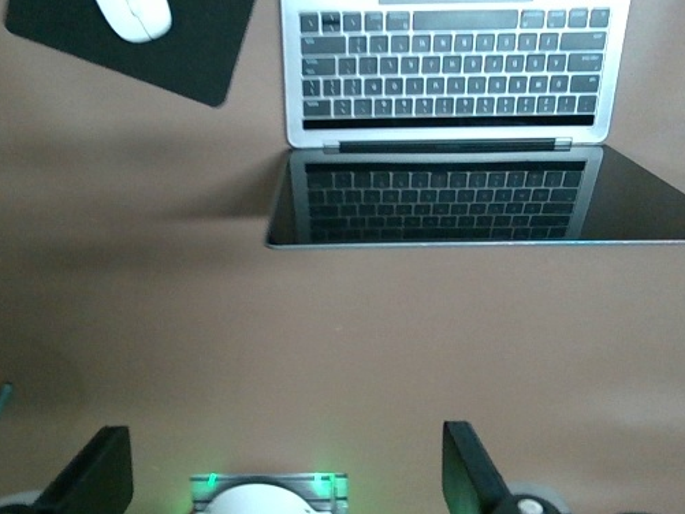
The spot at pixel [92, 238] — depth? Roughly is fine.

I'd estimate 54 cm.

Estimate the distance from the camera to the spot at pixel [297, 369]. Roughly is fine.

60 cm or so.

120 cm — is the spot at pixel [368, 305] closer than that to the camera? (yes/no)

yes

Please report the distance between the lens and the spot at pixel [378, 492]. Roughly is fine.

About 68 cm from the camera.

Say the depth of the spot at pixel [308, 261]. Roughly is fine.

Somewhere near 55 cm.

